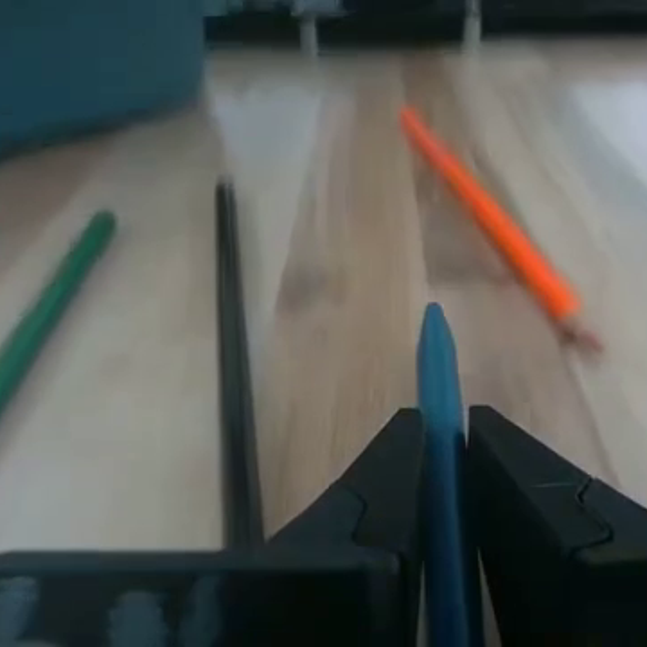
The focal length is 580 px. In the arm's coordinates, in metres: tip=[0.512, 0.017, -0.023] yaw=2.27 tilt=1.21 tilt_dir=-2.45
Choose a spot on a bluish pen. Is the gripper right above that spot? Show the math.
Bluish pen: pixel (437, 389)
Going straight down, the gripper lands at: (445, 423)
Gap right in the image ~ -0.002 m
Gap up in the image ~ 0.003 m
Image right, in the arm's axes = (cos(yaw), sin(yaw)) = (cos(2.27), sin(2.27)) = (-0.644, 0.765)
Image up, in the arm's axes = (-sin(yaw), cos(yaw)) = (-0.765, -0.644)
Move = gap right * image right + gap up * image up = -0.002 * (-0.644, 0.765) + 0.003 * (-0.765, -0.644) = (-0.001, -0.003) m
Goal = tip + move = (0.512, 0.017) + (-0.001, -0.003) = (0.511, 0.014) m
Length of the move = sqrt((-0.001)**2 + (-0.003)**2) = 0.003 m
Lined up (within 0.02 m)? 0.003 < 0.02, so yes
